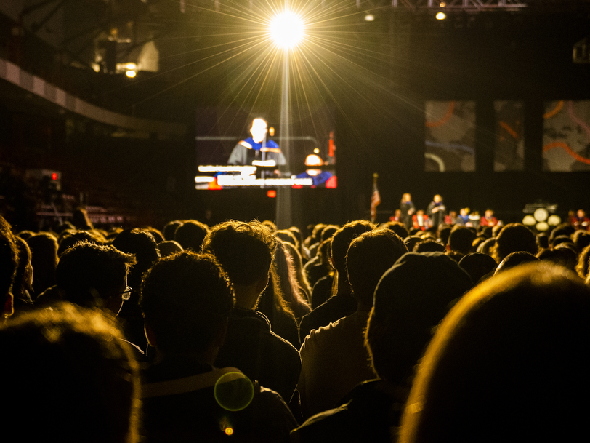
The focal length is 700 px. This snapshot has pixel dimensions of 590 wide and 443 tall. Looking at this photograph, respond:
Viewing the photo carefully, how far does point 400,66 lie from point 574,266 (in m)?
17.1

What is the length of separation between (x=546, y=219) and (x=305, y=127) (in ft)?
27.3

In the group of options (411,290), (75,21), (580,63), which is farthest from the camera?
(75,21)

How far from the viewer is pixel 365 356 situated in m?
2.67

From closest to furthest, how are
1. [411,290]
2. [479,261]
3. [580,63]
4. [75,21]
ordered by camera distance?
[411,290] < [479,261] < [580,63] < [75,21]

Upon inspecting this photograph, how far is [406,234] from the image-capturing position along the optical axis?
769 centimetres

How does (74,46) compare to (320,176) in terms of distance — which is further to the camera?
(74,46)

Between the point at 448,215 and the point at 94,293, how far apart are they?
64.7 feet

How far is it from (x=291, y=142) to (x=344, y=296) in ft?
68.8

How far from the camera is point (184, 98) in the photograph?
29.8m

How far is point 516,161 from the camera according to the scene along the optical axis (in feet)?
74.6

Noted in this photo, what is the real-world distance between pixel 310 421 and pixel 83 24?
29.3 meters

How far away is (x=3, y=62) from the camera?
19.0 metres

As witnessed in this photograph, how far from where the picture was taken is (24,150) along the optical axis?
24.9m

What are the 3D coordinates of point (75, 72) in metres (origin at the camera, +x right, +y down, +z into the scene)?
(-8.58, -5.83, 27.36)

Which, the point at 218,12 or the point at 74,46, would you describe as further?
the point at 74,46

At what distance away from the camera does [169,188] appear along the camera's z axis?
29.5m

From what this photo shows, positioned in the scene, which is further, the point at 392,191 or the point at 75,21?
the point at 75,21

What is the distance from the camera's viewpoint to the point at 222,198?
26646 millimetres

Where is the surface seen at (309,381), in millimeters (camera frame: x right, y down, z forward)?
(57, 641, 2791)

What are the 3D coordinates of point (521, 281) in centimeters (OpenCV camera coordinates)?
(28, 7, 88)

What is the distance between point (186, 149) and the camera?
102 ft

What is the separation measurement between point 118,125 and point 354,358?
27.5 metres
